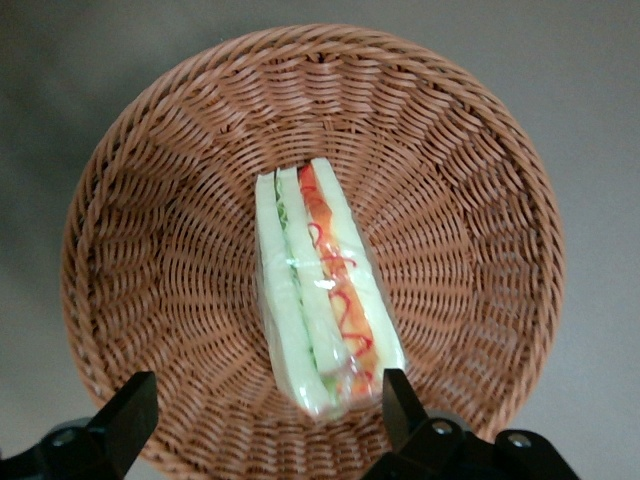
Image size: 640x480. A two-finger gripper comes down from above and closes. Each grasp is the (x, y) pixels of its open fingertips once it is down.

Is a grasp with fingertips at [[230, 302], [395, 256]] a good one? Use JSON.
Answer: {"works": true}

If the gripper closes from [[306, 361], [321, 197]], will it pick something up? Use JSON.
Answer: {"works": false, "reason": "finger_hits_object"}

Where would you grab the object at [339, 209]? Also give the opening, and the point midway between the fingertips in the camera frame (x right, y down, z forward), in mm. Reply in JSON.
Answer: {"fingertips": [[241, 293], [396, 279]], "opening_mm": 77, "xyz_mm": [-2, 21, 193]}

